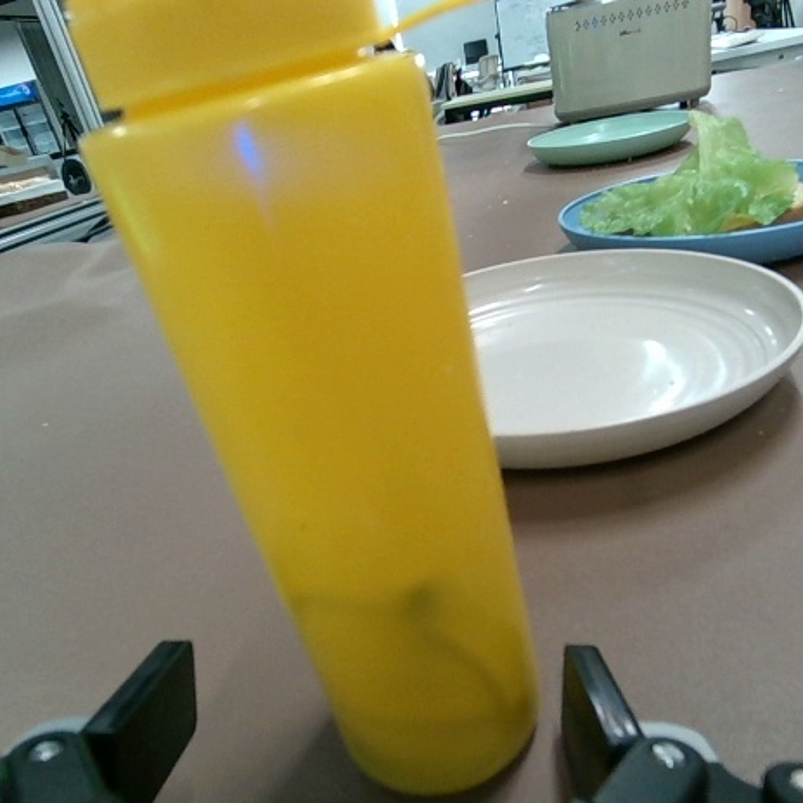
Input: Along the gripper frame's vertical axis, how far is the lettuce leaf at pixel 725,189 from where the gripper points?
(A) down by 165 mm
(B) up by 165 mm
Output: B
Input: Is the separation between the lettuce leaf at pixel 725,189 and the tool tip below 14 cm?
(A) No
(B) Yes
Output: A
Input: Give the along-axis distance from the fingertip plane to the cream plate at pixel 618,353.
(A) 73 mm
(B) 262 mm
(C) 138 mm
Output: C
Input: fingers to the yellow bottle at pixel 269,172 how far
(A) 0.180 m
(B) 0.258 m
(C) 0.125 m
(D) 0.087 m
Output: C
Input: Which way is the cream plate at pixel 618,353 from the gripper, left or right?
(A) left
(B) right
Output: B
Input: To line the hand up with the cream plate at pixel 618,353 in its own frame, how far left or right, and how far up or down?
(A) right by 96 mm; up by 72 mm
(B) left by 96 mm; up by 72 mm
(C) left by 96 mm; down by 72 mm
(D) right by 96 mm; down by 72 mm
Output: A
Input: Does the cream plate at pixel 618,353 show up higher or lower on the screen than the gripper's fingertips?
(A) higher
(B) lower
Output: A
